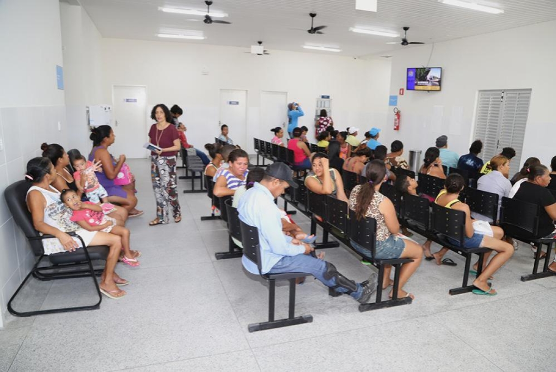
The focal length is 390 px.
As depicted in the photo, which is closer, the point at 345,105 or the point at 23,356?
the point at 23,356

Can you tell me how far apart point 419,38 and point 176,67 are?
22.2 ft

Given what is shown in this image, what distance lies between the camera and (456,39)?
9.22m

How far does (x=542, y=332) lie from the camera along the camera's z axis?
2900 mm

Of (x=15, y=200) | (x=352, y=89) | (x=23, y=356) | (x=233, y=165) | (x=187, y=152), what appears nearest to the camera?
(x=23, y=356)

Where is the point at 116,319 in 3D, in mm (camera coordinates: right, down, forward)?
(-1214, 1002, 2908)

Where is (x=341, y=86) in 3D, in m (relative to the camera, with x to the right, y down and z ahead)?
(2.18, -3.44, 13.31)

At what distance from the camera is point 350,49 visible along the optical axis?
38.2ft

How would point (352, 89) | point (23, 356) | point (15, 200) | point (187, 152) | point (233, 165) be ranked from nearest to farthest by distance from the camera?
point (23, 356), point (15, 200), point (233, 165), point (187, 152), point (352, 89)

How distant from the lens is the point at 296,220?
5.71 meters

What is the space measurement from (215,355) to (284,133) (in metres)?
11.1

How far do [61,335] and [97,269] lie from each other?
0.97 meters

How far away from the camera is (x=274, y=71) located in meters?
12.4

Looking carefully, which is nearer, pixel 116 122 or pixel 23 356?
pixel 23 356

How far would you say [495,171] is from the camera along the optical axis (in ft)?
14.4

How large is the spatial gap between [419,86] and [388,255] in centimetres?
828

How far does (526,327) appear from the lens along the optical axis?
2963mm

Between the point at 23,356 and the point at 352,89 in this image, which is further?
the point at 352,89

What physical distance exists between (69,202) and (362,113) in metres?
12.0

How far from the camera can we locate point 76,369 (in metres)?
2.34

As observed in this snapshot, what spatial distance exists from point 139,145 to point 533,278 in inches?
412

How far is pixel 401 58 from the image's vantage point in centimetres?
1109

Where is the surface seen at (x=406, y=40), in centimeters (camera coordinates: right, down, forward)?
(296, -337, 894)
